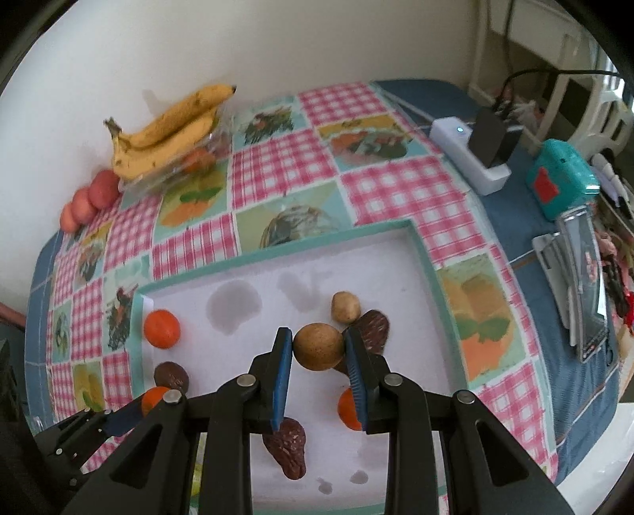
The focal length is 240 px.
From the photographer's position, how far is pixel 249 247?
23.9 cm

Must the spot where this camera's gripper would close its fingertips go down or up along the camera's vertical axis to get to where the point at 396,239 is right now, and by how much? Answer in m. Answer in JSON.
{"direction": "up", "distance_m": 0.067}

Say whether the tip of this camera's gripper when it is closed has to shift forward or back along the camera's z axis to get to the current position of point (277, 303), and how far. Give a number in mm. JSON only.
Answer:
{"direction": "forward", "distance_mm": 82}

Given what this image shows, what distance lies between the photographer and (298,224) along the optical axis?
0.237 m

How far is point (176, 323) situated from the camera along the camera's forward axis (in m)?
0.204

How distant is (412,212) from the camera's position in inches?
8.73

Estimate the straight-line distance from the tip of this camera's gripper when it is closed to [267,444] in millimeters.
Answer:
99

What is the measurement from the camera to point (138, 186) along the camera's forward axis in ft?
0.860

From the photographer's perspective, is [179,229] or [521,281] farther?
[179,229]

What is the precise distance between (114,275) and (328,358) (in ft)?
1.100

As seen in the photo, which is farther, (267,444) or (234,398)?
(267,444)

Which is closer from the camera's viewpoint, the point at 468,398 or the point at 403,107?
the point at 468,398

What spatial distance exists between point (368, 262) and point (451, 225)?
97mm

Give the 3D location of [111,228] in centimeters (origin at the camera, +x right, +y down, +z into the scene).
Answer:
(-35.4, -7.6, 30.5)

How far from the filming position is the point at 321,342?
10.9 cm

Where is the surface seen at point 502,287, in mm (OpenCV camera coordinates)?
(179, 14, 184)

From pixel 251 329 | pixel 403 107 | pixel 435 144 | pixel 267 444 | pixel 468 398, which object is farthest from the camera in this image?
pixel 403 107

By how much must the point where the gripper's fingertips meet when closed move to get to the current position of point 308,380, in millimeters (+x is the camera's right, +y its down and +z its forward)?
(-7, 50, 54)

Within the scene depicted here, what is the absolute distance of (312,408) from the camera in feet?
0.569

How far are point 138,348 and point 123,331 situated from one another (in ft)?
0.221

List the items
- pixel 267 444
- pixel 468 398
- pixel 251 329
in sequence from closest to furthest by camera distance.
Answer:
pixel 468 398
pixel 267 444
pixel 251 329

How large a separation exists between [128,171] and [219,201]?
0.522 ft

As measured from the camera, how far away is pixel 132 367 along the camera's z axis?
7.12 inches

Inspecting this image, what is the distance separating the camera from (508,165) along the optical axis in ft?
0.772

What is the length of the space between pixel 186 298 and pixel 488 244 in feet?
1.040

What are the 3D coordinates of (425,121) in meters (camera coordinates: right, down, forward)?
(0.160, -0.220, 0.279)

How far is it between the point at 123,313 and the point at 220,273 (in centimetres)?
17.0
